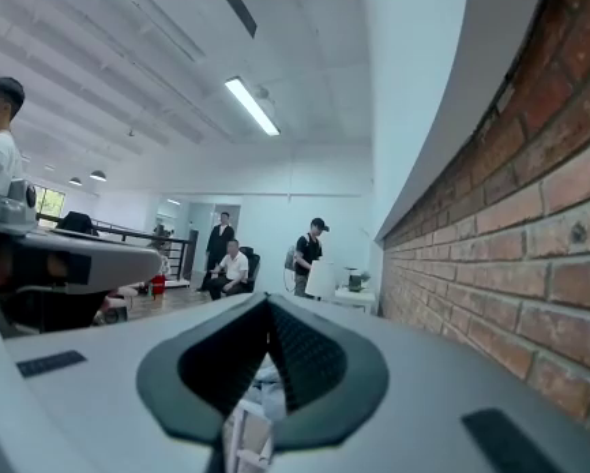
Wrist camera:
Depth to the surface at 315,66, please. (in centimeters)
180.4
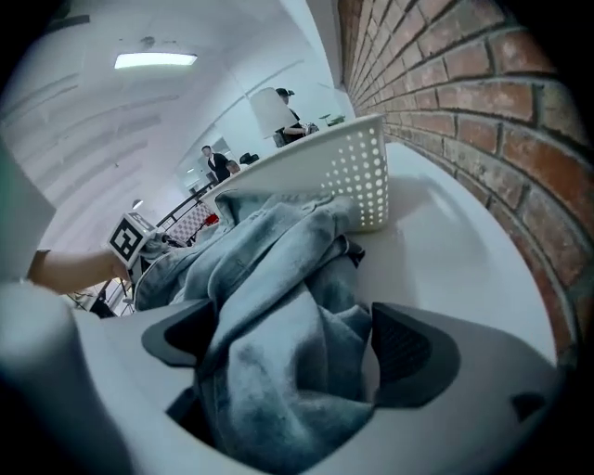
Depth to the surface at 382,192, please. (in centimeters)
14.1
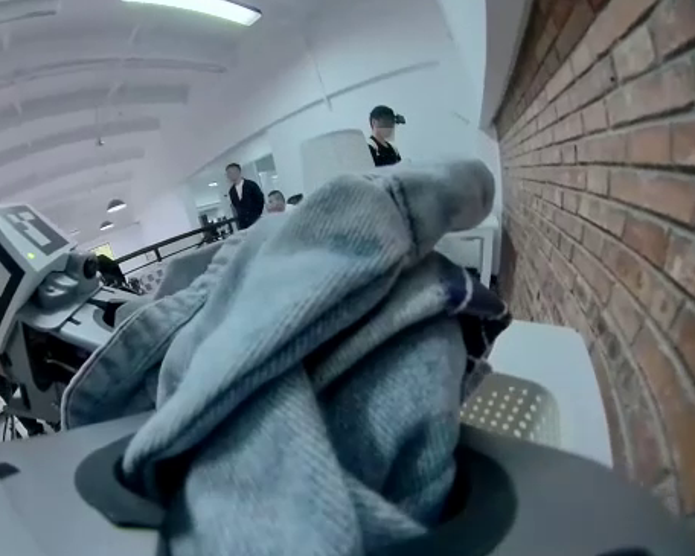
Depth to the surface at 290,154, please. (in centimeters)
278.5
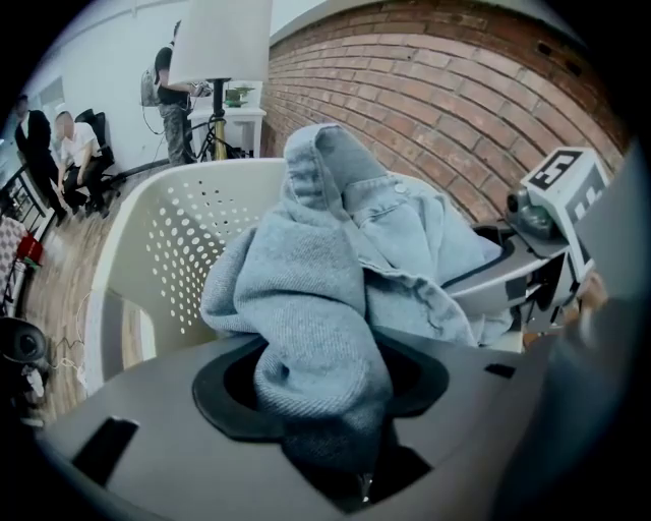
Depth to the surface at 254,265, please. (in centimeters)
8.4
